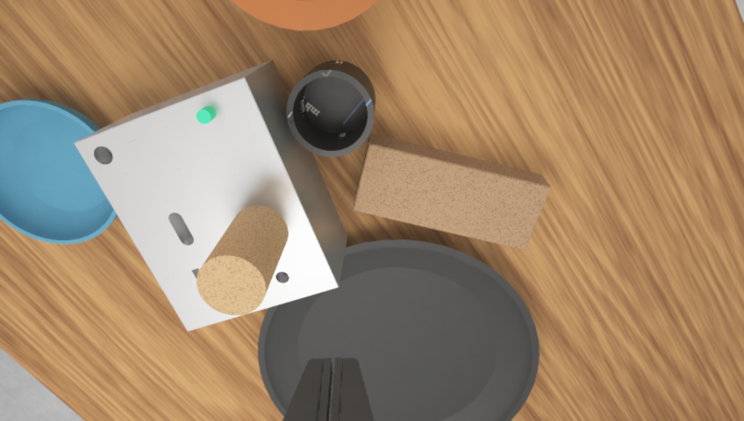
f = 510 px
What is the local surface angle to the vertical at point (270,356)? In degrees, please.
56°.
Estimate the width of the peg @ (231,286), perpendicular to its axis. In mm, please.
31 millimetres.
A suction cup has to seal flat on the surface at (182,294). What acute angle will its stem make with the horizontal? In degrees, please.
90°.
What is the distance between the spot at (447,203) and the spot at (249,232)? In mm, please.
124 millimetres.
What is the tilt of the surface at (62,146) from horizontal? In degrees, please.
0°.
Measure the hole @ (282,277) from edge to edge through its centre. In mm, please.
8 millimetres.
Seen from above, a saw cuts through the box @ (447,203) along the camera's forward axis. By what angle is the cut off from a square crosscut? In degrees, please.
13°.
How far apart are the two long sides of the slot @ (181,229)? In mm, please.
8 millimetres.
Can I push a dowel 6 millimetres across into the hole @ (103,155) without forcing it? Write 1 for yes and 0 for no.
1
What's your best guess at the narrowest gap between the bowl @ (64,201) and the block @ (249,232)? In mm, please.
11 millimetres.
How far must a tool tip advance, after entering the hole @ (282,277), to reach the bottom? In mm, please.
11 millimetres.
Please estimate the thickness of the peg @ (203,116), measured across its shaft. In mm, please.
7 millimetres.
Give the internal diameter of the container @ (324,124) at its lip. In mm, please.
40 millimetres.
